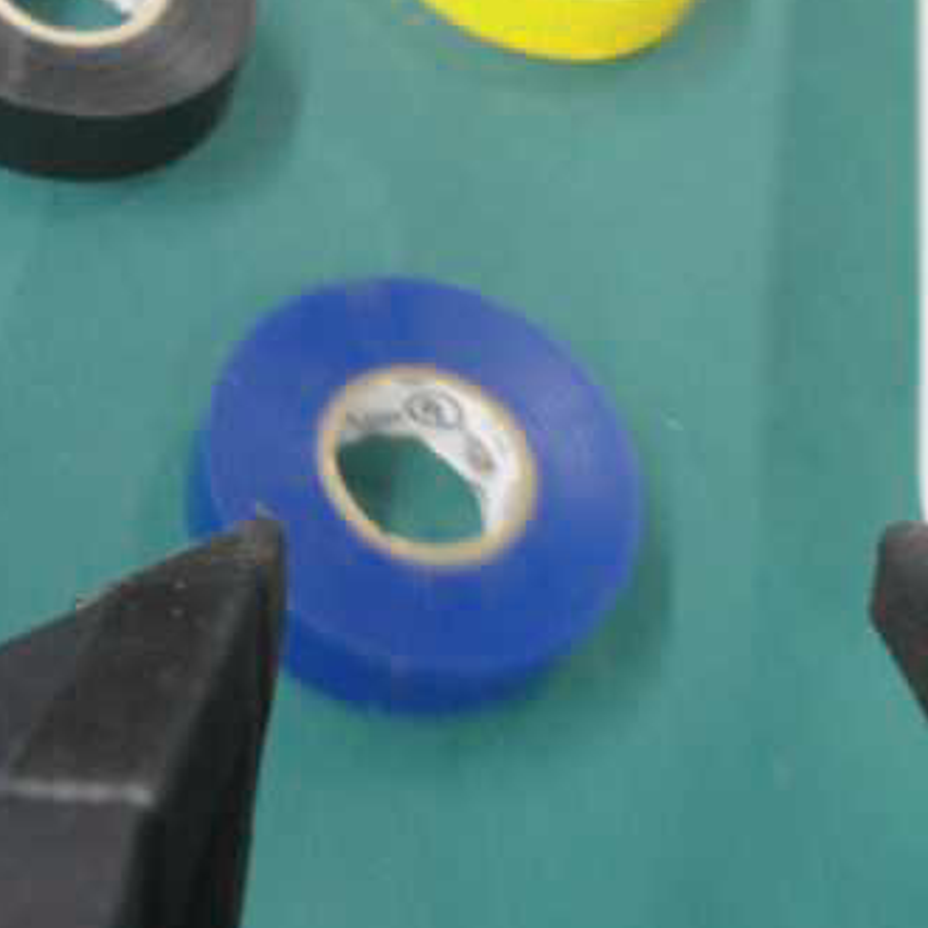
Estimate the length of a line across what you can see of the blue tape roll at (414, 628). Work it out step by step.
Physical span ≈ 7.6 cm
Edge pixels: (294, 303), (539, 670)
Span in the image = sqrt((539 - 294)^2 + (670 - 303)^2) = 441 px
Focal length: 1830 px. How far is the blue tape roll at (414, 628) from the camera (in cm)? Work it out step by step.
Distance from the camera = focal length * physical span / span in the image = 1830 * 7.6 / 441 = 31.5 cm
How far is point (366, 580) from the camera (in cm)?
29.1
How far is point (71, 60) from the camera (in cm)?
33.2
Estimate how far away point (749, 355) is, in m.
0.35
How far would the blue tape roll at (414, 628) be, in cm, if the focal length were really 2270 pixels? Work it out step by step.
Distance from the camera = focal length * physical span / span in the image = 2270 * 7.6 / 441 = 39.1 cm
